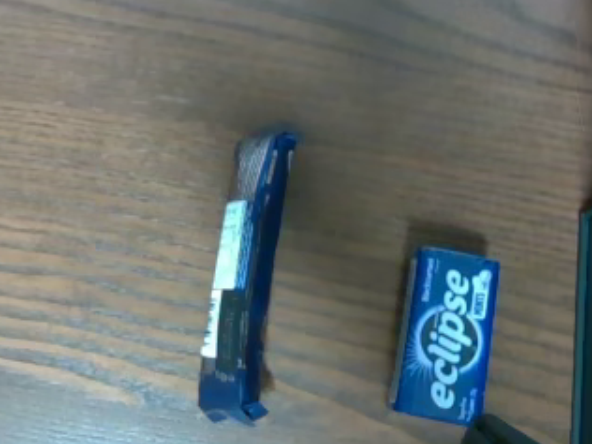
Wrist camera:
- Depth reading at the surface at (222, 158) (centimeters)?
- 31.3 centimeters
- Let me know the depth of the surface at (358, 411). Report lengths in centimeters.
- 29.5 centimeters
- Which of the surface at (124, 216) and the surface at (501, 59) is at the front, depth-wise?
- the surface at (124, 216)
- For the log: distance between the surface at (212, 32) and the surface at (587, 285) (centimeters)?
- 23.1 centimeters
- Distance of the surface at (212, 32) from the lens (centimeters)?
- 32.7 centimeters
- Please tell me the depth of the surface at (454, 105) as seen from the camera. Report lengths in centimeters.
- 33.6 centimeters
